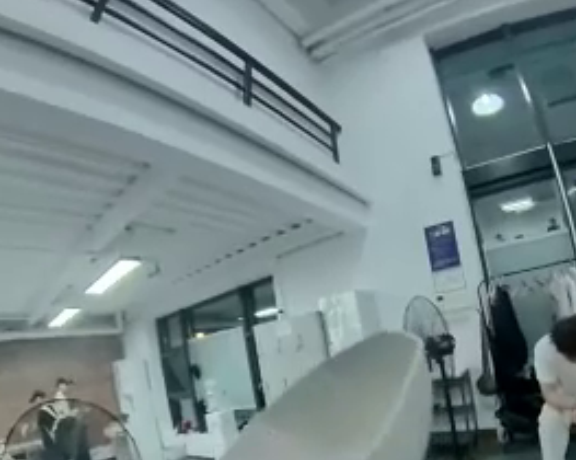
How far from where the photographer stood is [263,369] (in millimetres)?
3679

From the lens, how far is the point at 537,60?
3072mm

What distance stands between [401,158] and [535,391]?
9.119 feet

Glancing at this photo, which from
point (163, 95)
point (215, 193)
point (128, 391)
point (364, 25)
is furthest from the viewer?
point (128, 391)

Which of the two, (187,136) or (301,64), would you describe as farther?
(301,64)

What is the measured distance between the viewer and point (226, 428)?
14.530ft

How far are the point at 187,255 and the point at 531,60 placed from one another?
487.0 centimetres

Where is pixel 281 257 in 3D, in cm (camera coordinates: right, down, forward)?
(-8.9, 34.3, 434.9)

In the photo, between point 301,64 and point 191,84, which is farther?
point 301,64

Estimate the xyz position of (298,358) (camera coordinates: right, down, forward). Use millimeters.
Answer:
(64, 1324, 3359)

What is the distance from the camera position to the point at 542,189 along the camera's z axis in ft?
8.88

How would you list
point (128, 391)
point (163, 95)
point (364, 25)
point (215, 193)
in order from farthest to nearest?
point (128, 391)
point (364, 25)
point (215, 193)
point (163, 95)

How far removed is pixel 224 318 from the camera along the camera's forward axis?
539.2 cm

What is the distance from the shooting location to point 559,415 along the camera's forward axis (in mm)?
1183

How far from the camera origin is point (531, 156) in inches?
110.72

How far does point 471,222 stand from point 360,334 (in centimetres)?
158.0

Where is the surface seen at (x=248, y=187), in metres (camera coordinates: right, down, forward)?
(-0.290, -0.311, 2.575)

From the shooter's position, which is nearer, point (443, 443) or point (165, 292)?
point (443, 443)

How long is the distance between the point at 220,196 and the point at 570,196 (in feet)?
11.21

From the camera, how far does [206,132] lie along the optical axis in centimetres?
226.0

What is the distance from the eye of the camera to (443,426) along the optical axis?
250.2cm

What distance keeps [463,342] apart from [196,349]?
4604mm

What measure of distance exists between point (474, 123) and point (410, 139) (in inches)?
30.67
